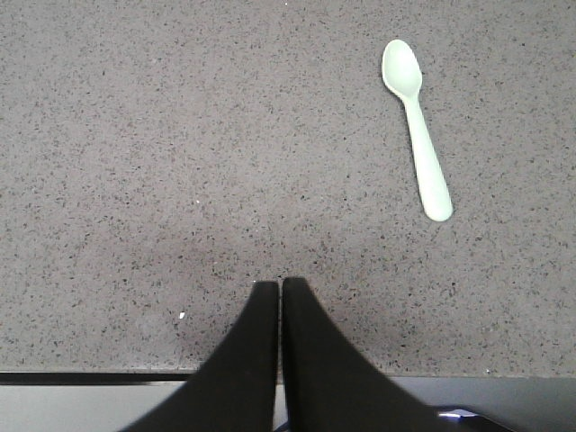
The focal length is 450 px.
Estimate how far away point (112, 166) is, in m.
0.350
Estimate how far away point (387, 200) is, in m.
0.348
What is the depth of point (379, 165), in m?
0.357
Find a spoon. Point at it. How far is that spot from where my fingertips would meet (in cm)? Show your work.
Where the fingertips would meet: at (279, 308), depth ≈ 12.0 cm
Spoon: at (400, 69), depth ≈ 37.3 cm
Forward = object depth - fingertip depth = 37.3 - 12.0 = 25.3 cm
Right of the fingertips ≈ 10.1 cm
Down from the fingertips ≈ -13.6 cm
Total distance = √(forward² + right² + down²) = √(25.3² + 10.1² + (-13.6)²) = 30.4 cm
